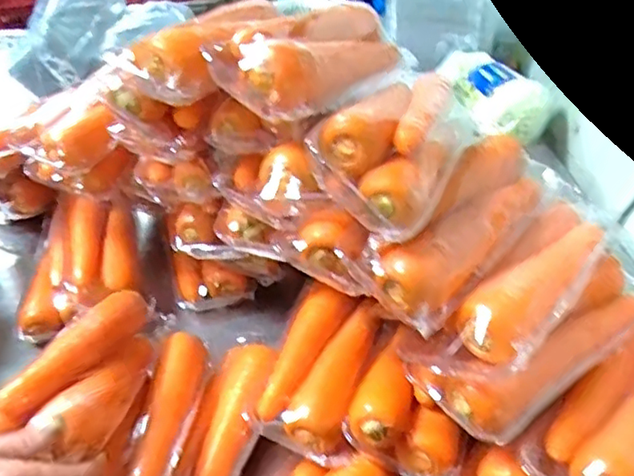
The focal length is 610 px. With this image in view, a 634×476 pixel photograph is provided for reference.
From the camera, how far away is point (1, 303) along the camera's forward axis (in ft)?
2.407

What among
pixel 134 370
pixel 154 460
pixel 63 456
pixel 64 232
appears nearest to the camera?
pixel 63 456

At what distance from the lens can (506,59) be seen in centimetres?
116.7

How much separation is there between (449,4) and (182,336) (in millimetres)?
822

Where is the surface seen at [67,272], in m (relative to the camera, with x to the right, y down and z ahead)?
(-0.263, 0.037, 0.646)

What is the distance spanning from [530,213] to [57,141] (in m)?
0.454

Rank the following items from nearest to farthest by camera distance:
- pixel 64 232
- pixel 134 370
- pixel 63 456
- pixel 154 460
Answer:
pixel 63 456
pixel 154 460
pixel 134 370
pixel 64 232

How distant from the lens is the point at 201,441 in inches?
20.29

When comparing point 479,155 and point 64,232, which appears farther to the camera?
point 64,232

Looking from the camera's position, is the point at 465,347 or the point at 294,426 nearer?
the point at 465,347

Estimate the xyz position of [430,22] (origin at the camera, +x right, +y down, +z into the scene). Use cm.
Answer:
(20.7, -39.3, 112.1)

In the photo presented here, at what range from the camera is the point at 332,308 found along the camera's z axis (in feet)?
1.913

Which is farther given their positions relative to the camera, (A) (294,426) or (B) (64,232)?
(B) (64,232)

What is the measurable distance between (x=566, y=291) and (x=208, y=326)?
1.312 ft

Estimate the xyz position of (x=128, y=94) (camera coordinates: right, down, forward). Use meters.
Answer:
(-0.166, -0.126, 0.542)

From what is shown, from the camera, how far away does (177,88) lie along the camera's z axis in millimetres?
473

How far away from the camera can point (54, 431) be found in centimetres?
40.0

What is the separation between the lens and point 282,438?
1.613ft

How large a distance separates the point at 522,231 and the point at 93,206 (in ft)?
1.480

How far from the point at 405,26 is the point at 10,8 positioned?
157.1cm

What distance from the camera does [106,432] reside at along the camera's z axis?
452 millimetres

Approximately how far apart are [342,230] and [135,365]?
0.220m

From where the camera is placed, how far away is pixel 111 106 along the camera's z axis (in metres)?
0.564
